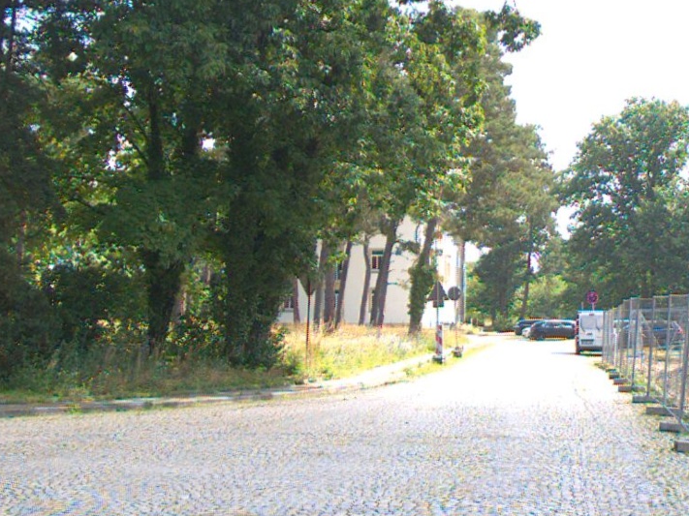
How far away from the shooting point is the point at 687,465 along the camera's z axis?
1701cm

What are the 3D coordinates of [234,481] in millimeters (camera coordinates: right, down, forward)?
(-1013, 1975, 14552)

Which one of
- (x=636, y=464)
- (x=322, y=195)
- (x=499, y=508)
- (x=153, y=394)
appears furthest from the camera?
(x=322, y=195)

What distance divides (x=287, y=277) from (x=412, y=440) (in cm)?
1864

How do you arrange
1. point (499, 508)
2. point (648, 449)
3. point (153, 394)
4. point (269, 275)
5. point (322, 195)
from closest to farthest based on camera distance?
point (499, 508) → point (648, 449) → point (153, 394) → point (322, 195) → point (269, 275)

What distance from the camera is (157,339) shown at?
39.0m

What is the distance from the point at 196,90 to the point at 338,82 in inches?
202

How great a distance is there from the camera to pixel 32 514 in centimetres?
1248

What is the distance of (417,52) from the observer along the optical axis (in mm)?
32674

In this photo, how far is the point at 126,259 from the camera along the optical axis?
39523mm

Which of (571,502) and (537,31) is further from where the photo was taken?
(537,31)

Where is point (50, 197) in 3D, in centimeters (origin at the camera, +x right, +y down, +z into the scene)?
(-610, -121, 3321)

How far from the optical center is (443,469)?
1575 cm

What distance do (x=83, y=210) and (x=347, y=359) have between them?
10.0m

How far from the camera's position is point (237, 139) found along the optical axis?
1430 inches

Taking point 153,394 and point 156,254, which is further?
point 156,254

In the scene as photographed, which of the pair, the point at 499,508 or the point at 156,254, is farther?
the point at 156,254

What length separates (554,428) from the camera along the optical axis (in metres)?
21.9

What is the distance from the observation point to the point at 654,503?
13.1 m

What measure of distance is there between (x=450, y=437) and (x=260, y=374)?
16.7 meters

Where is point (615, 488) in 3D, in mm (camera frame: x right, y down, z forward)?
(2524, 2046, 14399)

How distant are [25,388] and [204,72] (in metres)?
6.97

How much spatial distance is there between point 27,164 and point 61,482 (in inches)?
770
